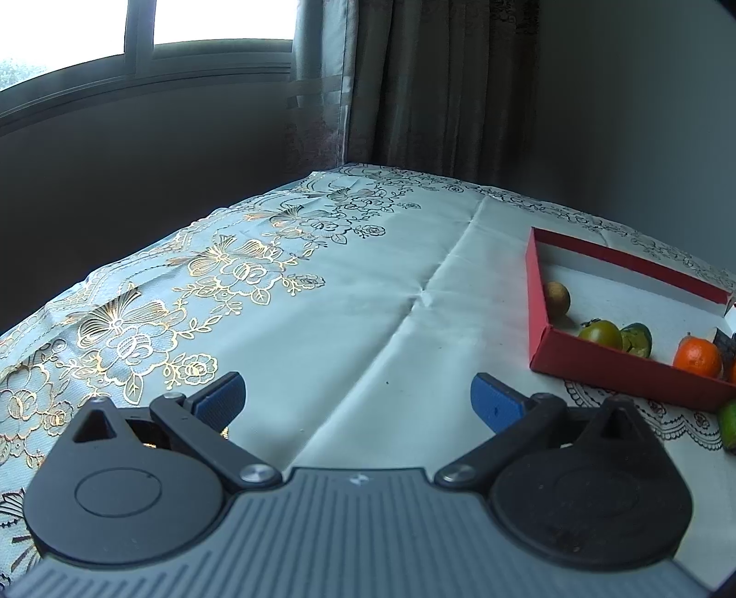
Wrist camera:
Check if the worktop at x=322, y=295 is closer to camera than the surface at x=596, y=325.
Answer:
Nope.
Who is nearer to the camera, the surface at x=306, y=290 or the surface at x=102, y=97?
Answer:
The surface at x=306, y=290.
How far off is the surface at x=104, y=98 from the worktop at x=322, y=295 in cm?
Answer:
About 67.6 cm.
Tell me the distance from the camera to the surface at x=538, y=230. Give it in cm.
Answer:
About 31.6 cm.
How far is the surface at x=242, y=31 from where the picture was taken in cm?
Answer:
About 59.1 cm.
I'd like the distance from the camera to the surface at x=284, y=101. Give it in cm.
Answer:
About 71.3 cm.
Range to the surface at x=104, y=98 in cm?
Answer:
About 47.5 cm.
